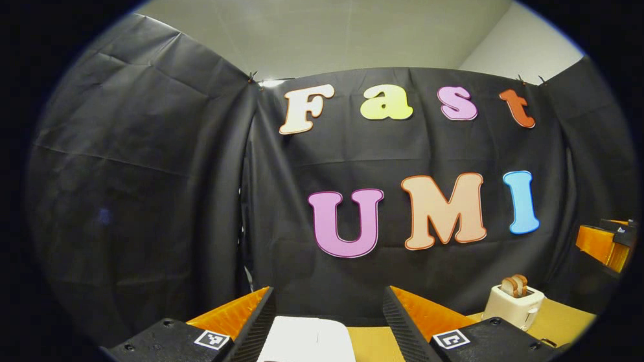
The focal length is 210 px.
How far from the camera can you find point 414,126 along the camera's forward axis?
74.0cm

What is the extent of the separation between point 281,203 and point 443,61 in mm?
2108

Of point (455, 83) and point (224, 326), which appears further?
point (455, 83)

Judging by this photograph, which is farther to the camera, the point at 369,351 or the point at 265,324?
the point at 369,351

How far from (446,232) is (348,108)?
0.69 m

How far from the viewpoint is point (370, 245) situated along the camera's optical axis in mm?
681

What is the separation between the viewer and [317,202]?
0.79 meters

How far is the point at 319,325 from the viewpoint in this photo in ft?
1.18

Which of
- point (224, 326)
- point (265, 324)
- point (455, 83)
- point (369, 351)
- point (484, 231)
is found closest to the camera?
point (224, 326)

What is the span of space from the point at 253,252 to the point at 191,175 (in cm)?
41.9

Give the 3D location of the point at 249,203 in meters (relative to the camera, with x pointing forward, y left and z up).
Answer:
(0.809, 0.297, -0.102)

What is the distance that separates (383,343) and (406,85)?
1151 mm

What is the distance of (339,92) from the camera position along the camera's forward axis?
2.976ft

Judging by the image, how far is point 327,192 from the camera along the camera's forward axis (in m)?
0.79

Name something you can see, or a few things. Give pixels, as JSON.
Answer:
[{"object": "white toaster", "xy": [513, 303]}]

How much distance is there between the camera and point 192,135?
62.3cm

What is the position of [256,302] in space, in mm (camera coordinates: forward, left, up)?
(116, 47, -95)

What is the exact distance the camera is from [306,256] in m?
0.74
